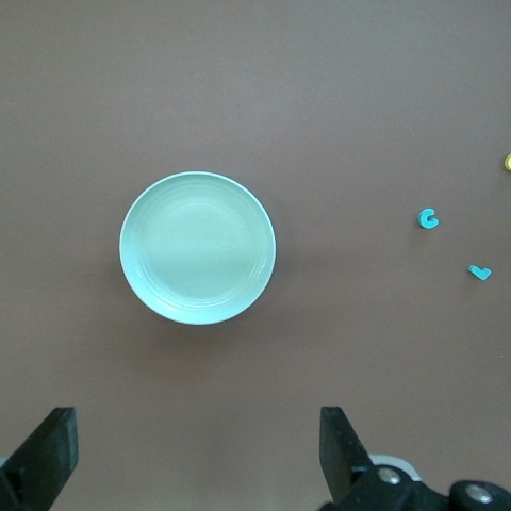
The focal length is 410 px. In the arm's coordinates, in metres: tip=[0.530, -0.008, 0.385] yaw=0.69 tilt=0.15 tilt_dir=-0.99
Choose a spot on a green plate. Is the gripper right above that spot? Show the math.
Green plate: at (197, 234)
Where the gripper would land: (222, 238)
Error right in the image ≈ -0.032 m
Error up in the image ≈ 0.005 m
Image right, in the arm's axes = (cos(yaw), sin(yaw)) = (cos(0.69), sin(0.69)) = (0.771, 0.637)
Image up, in the arm's axes = (-sin(yaw), cos(yaw)) = (-0.637, 0.771)
Move = error right · image right + error up · image up = -0.032 · (0.771, 0.637) + 0.005 · (-0.637, 0.771) = (-0.028, -0.017) m
Target = tip + move = (0.530, -0.008) + (-0.028, -0.017) = (0.502, -0.025) m
Distance to move = √((-0.028)² + (-0.017)²) = 0.033 m
Lined up (within 0.02 m)? 0.033 ≥ 0.02, so no
